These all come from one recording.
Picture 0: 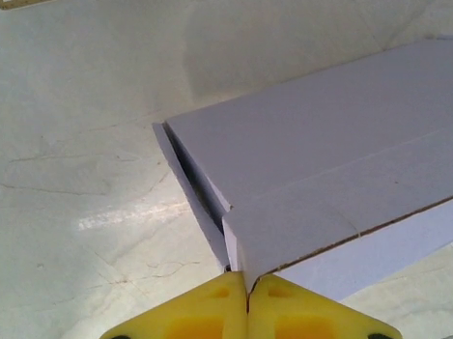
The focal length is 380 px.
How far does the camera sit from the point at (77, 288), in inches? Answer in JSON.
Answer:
{"value_in": 10.3}
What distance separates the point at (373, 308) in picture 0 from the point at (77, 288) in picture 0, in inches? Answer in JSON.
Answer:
{"value_in": 9.9}
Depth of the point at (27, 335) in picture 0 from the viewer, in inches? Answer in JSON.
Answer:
{"value_in": 10.4}
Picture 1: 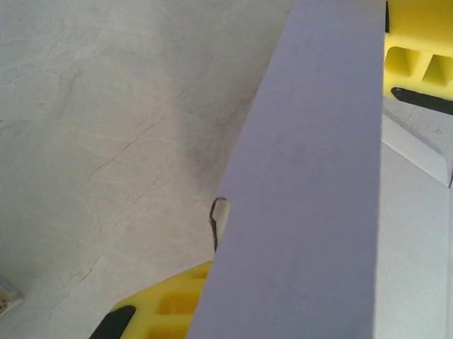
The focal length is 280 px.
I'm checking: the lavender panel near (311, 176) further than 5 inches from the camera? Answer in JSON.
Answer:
{"value": false}
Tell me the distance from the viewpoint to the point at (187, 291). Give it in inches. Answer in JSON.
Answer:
{"value_in": 2.8}
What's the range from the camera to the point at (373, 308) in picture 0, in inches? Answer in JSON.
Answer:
{"value_in": 13.4}
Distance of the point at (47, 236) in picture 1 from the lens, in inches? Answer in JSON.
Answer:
{"value_in": 6.4}
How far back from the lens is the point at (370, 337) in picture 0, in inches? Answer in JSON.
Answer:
{"value_in": 2.5}
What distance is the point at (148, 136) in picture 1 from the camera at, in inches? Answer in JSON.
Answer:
{"value_in": 7.8}
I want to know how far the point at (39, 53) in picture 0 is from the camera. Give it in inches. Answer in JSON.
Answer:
{"value_in": 8.0}
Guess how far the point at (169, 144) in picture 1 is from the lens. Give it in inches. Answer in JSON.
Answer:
{"value_in": 7.9}
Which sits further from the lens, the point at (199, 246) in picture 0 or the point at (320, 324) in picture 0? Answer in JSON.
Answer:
{"value": "point at (199, 246) in picture 0"}
